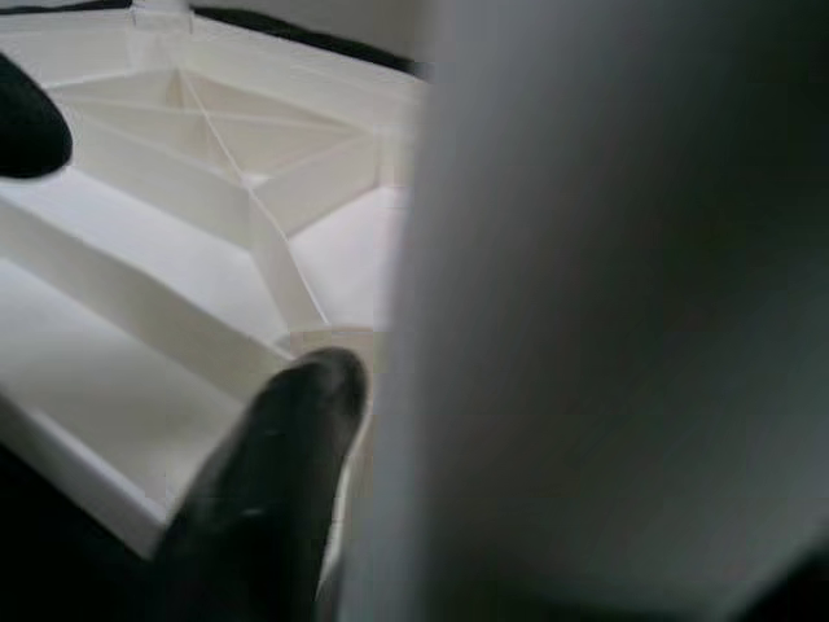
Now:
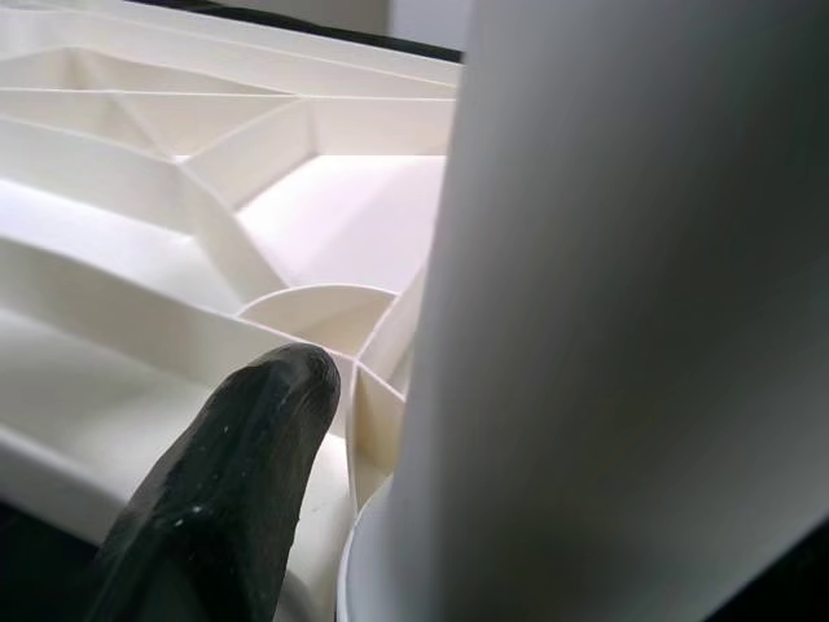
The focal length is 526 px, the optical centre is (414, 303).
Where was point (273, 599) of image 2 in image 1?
on the gripper
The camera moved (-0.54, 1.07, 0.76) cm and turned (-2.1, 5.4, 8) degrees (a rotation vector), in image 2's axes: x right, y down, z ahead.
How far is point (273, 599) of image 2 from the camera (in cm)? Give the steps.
Same point in image 1: it moves with the camera, so can't triangulate
Depth ≈ 6.8 cm
